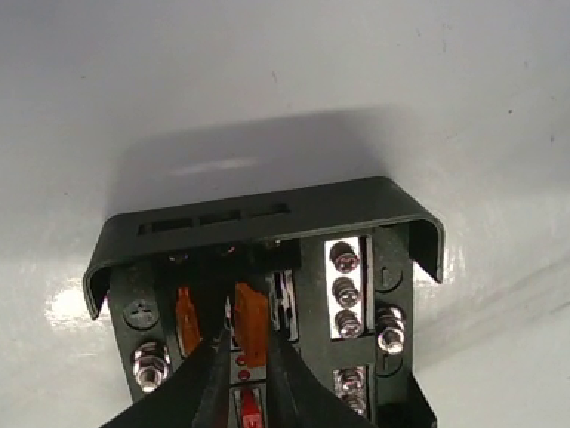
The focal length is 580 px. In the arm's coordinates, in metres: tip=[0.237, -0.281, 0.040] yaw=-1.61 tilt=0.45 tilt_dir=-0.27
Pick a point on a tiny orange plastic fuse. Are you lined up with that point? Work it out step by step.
Tiny orange plastic fuse: at (252, 311)
Spot straight below the gripper: (220, 317)
Offset right in the picture ≈ 0.008 m
Offset up in the picture ≈ 0.005 m
Picture right, in the arm's axes = (cos(yaw), sin(yaw)) = (cos(-1.61), sin(-1.61)) = (-0.039, -0.999)
Picture up, in the arm's axes = (-sin(yaw), cos(yaw)) = (0.999, -0.039)
Move = offset right * picture right + offset up * picture up = 0.008 * (-0.039, -0.999) + 0.005 * (0.999, -0.039) = (0.005, -0.008) m
Target = tip + move = (0.237, -0.281) + (0.005, -0.008) = (0.242, -0.289) m
Distance to move = sqrt(0.005^2 + (-0.008)^2) = 0.009 m
Lined up (within 0.02 m)? 0.009 < 0.02, so yes
